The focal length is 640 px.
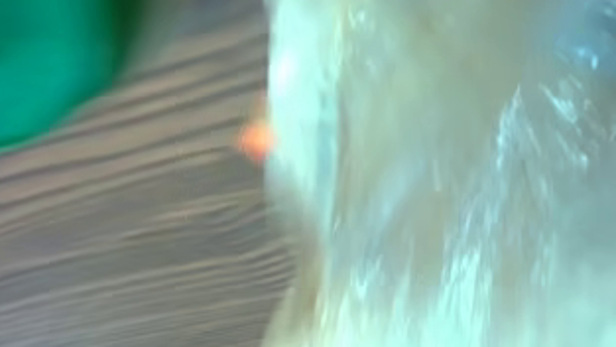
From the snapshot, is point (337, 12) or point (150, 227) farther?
point (150, 227)

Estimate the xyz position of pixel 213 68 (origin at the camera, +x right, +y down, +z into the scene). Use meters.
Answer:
(-0.027, -0.032, 0.203)

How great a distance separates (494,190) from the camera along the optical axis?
19.5cm

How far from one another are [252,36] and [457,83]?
0.061 m

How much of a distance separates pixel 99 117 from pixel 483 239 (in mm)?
132

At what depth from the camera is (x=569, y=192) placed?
187mm

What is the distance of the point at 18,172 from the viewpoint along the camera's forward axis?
0.248 metres

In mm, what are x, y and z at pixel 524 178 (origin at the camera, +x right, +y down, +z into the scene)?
(67, 1, 190)

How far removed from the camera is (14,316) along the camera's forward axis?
29.4 centimetres

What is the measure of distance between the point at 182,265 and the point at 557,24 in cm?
16.0

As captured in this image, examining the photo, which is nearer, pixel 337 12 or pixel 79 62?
pixel 79 62

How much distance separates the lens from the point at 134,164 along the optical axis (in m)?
0.232

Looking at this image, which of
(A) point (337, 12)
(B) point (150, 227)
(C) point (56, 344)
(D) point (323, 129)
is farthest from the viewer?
(C) point (56, 344)

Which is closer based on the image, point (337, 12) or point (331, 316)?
point (337, 12)

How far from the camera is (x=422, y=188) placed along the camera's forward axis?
202mm

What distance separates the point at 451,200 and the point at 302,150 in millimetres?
50

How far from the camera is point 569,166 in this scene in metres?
0.184

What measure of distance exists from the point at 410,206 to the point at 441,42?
5.6 centimetres

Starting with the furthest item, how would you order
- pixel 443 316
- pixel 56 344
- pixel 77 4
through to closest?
pixel 56 344 > pixel 443 316 > pixel 77 4

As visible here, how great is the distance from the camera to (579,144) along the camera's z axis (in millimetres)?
179

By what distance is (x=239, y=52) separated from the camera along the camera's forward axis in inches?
7.79

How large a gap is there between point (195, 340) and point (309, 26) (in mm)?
146

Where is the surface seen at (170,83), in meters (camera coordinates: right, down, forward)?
(-0.041, -0.028, 0.211)
